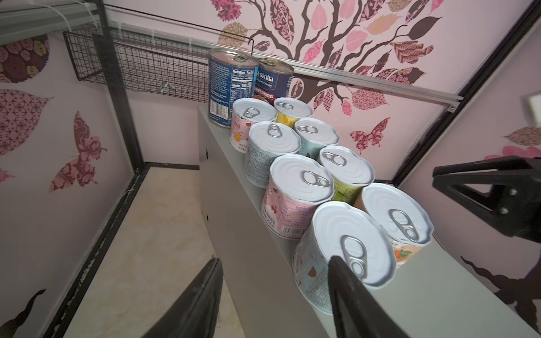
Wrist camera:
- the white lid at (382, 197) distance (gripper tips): 17 cm
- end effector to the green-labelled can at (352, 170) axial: 15 cm
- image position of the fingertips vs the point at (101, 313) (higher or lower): higher
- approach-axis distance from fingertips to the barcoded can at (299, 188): 10 cm
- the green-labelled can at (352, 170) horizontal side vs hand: right
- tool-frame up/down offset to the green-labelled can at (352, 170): down: 3 cm
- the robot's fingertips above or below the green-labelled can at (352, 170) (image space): below
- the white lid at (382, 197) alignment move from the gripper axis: right: 13 cm, down: 4 cm
